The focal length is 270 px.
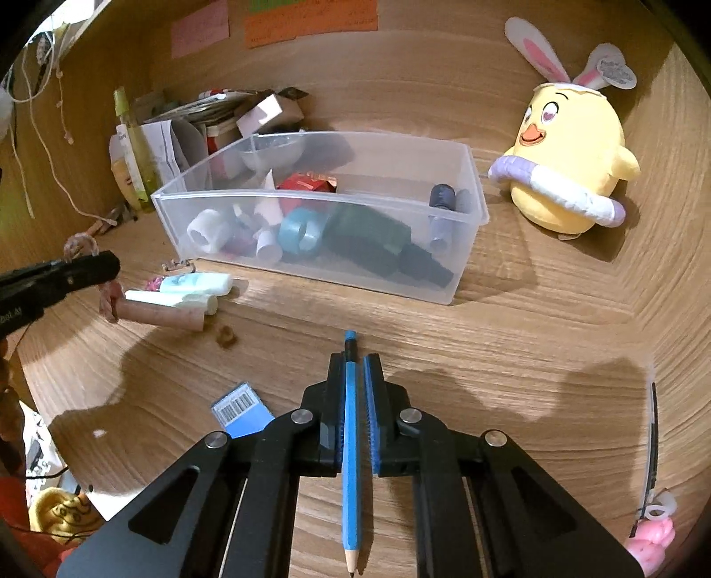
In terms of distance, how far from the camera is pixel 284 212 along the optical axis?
165 millimetres

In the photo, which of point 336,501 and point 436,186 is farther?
point 436,186

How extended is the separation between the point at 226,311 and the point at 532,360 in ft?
0.719

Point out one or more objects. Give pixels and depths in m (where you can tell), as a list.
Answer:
- clear plastic bin (310, 266)
- yellow chick plush (569, 164): 0.167 m
- small blue barcode box (242, 407): 0.133 m
- pink tube (164, 313): 0.158 m
- blue pencil (349, 445)

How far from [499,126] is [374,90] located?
0.591 ft

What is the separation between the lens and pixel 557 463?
10.0 centimetres

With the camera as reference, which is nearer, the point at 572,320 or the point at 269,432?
the point at 269,432

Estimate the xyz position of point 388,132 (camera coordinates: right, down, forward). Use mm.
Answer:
(55, -235, 344)

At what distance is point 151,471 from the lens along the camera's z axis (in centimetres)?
10.5

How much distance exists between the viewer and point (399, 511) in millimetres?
98

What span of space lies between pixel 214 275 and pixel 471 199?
0.201 meters

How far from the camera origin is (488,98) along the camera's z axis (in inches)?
10.26

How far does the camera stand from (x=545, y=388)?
0.133m

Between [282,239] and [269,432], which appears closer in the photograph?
[269,432]

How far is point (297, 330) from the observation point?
17.8 cm

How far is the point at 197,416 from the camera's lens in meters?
0.134

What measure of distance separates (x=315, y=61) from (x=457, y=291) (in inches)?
14.50

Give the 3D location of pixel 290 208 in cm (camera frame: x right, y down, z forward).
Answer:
(-3.7, -5.4, 16.1)
